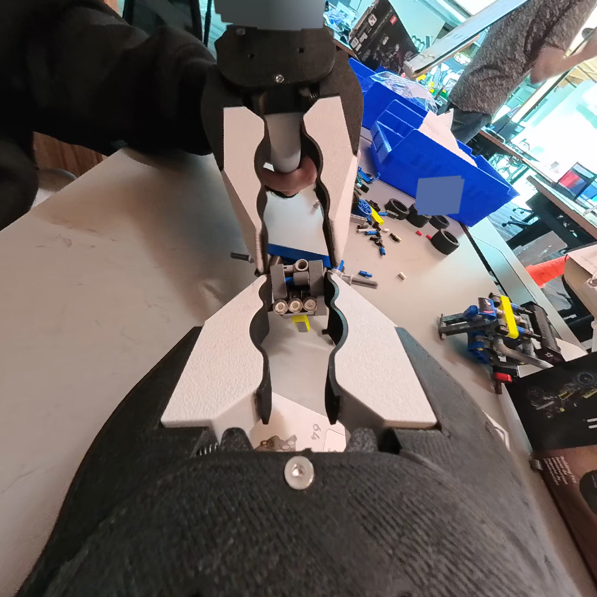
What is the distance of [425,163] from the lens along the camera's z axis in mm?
487

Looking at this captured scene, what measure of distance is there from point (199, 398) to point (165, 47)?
0.289 m

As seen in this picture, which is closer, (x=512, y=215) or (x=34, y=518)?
(x=34, y=518)

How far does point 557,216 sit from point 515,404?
2081mm

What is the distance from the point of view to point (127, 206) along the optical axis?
0.212m

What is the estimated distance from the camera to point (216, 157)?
0.485 ft

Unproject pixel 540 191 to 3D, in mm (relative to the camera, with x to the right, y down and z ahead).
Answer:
(1625, -718, 1683)

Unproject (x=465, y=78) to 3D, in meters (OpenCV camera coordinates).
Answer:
(0.994, -1.305, 1.487)

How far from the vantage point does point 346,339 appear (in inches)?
3.44

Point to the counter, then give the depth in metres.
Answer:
(97, 307), 0.157 metres

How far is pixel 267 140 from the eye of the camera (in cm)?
15.5

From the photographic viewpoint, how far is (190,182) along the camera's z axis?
265 mm

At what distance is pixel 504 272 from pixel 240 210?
586 mm

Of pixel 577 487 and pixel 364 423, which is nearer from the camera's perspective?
pixel 364 423

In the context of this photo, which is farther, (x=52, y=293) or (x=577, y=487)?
(x=577, y=487)

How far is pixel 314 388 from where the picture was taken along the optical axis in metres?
0.186

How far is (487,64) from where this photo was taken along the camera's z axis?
54.56 inches

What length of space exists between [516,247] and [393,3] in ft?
15.120
